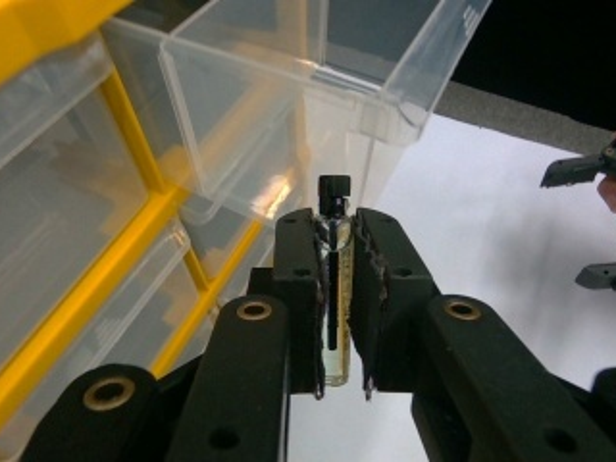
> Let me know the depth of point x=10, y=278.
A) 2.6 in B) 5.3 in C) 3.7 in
B)
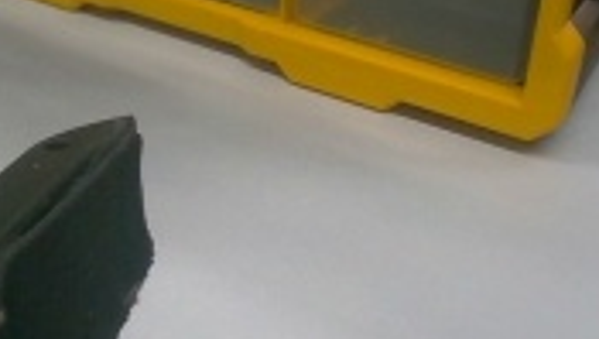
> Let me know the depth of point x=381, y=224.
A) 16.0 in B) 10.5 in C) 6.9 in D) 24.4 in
B)
